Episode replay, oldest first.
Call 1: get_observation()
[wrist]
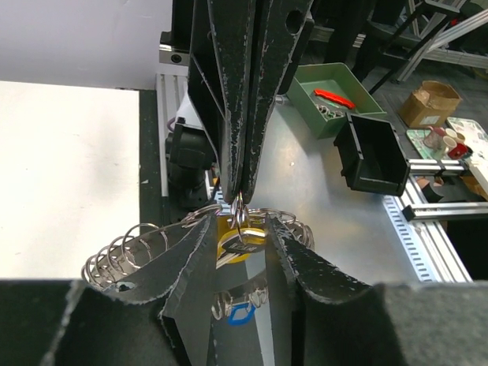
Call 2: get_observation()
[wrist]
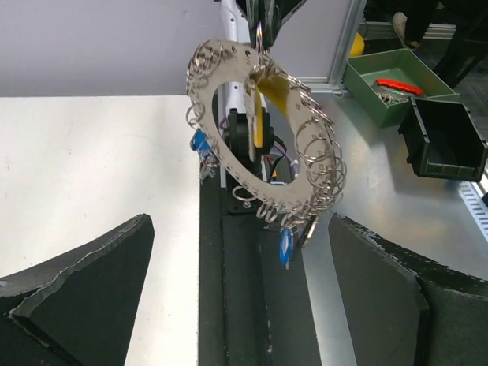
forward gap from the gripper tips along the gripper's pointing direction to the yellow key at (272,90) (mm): 82
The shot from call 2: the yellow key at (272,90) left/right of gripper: right
